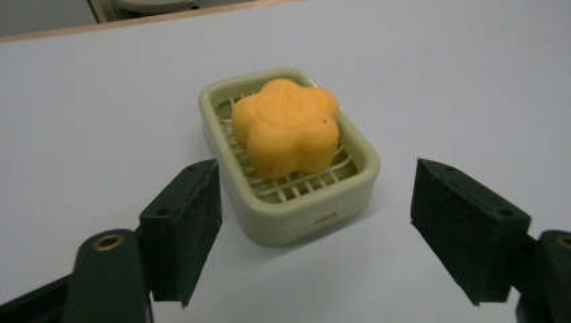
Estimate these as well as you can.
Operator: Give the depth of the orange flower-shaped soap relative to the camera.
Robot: 0.159 m
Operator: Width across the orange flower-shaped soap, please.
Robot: 0.060 m
